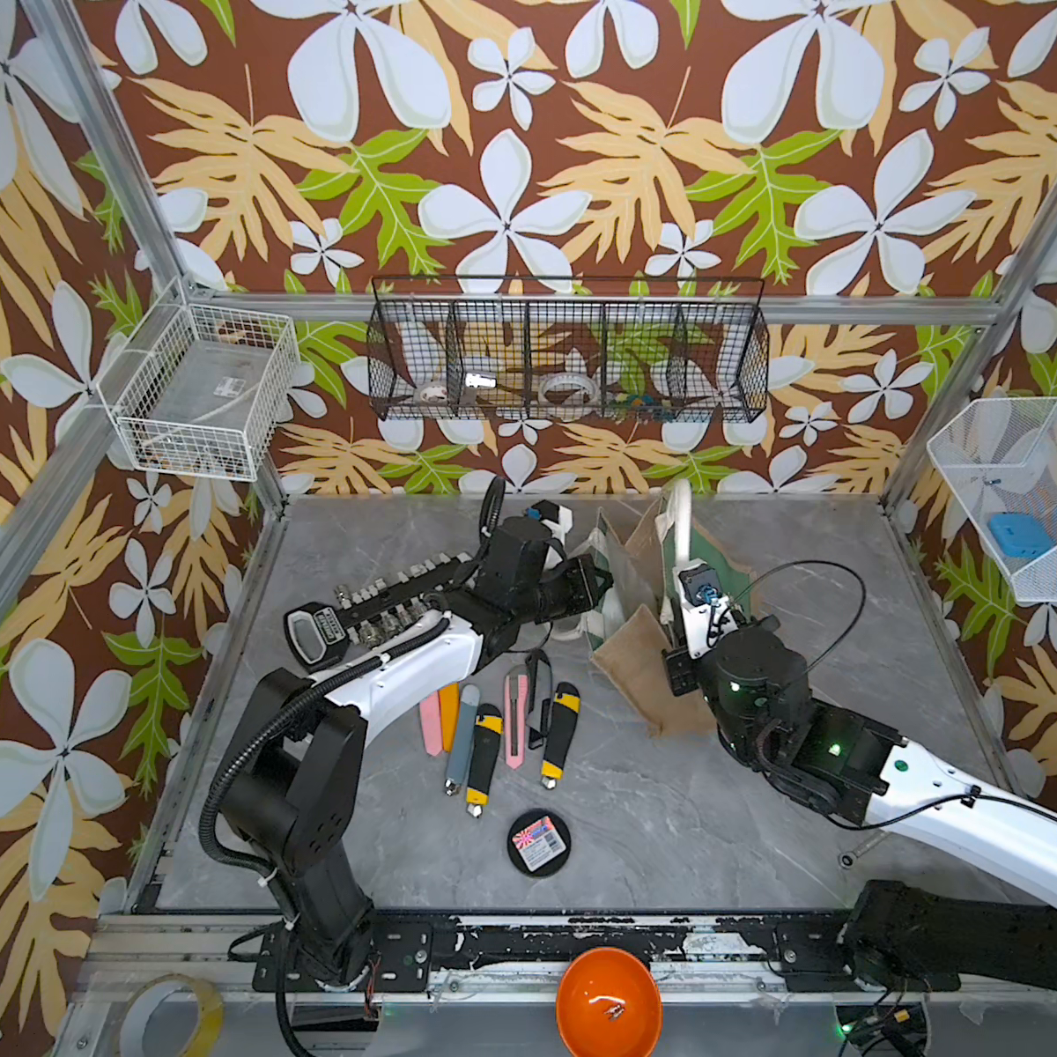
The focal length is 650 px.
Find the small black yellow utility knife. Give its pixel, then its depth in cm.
(565, 701), 94.7 cm
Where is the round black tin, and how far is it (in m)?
(538, 843), 0.821 m
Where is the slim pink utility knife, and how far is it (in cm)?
(514, 685), 96.6 cm
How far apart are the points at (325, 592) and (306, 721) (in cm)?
61.4
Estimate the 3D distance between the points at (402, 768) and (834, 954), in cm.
58.5
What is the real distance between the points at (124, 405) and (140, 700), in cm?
38.6
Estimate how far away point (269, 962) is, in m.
0.75
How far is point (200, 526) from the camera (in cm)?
101.3
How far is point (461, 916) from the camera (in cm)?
78.7
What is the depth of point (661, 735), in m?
0.91
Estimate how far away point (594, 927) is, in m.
0.79
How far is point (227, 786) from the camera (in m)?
0.42
